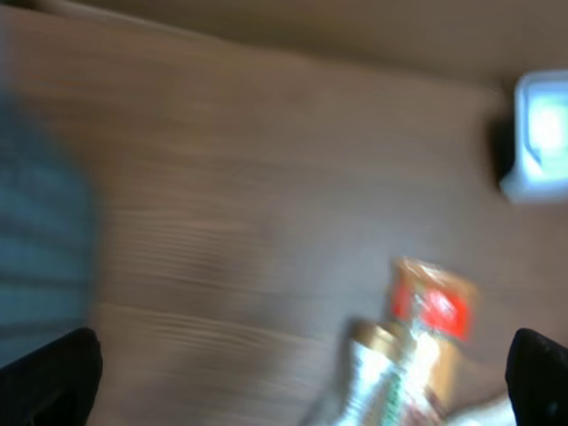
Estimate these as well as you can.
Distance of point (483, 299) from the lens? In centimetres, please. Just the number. 46.6
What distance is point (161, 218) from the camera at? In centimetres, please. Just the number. 48.8
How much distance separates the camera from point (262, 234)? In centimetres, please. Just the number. 48.4
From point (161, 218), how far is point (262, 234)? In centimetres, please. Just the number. 12.8
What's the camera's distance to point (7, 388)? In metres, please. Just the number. 0.068
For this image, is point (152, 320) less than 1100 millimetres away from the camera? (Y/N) Y
